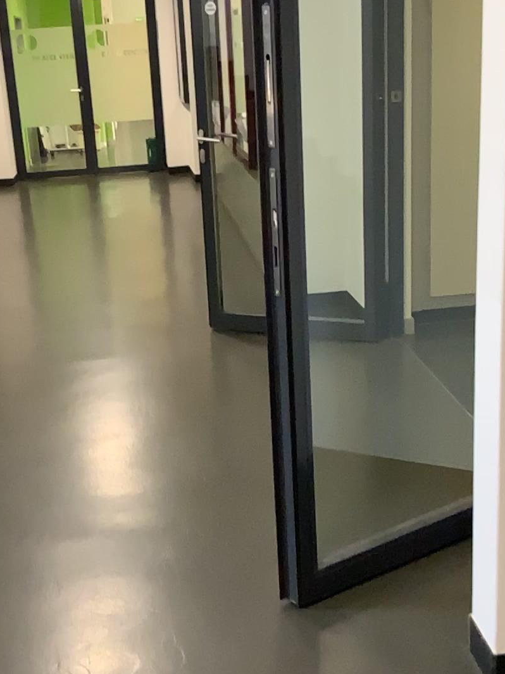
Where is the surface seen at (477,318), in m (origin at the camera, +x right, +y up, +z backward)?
(0.50, 0.04, -2.26)

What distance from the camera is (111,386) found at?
15.6ft

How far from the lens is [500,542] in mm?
2325

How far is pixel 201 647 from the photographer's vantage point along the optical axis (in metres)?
2.63

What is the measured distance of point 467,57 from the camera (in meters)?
2.99

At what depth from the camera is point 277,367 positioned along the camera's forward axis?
8.48 ft

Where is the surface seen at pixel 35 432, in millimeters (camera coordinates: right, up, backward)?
(-909, -404, -4195)

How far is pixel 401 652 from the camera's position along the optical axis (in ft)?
8.46

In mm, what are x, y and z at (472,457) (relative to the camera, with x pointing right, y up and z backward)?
(502, -274, -2330)

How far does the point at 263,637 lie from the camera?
2.67 metres

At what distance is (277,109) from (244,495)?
160cm

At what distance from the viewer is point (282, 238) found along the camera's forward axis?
250 centimetres

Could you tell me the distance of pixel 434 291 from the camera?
325cm
